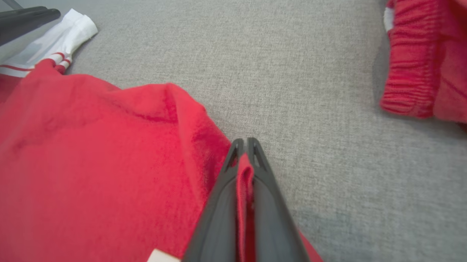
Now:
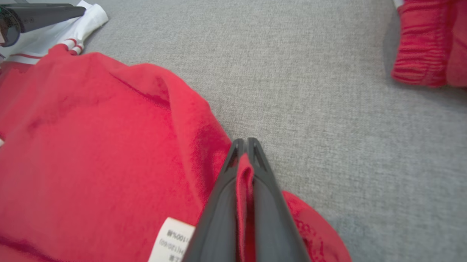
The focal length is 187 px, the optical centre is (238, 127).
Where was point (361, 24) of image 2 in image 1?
[351, 47]
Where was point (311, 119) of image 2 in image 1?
[300, 148]
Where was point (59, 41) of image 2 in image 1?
[46, 54]
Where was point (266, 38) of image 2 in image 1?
[257, 60]
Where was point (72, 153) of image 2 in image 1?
[58, 177]
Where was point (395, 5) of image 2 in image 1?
[386, 28]
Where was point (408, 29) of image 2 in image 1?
[396, 63]
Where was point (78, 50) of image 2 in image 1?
[66, 64]
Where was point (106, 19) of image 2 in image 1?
[95, 31]
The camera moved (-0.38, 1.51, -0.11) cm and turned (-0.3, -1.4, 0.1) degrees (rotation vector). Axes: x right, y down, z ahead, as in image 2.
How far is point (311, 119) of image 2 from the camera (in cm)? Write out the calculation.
In image 1: (300, 148)
Lens distortion: small
Corrected for the turn = (300, 148) rotated by (0.3, 1.4, -0.1) degrees = (305, 147)
Shift in y = 147 - 119 = 28 px
Pixels from centre = 147 - 127 = 20 px
Depth = (focal length * move down - pixels from centre * move ahead) / shift = (187 * 1.51 - 20 * (-0.11)) / 28 = (282.37 - (-2.2)) / 28 = 284.57 / 28 = 10.2 cm
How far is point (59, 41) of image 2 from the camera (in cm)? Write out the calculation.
In image 1: (46, 54)
Lens distortion: too large to triangulate
Depth: about 18.2 cm
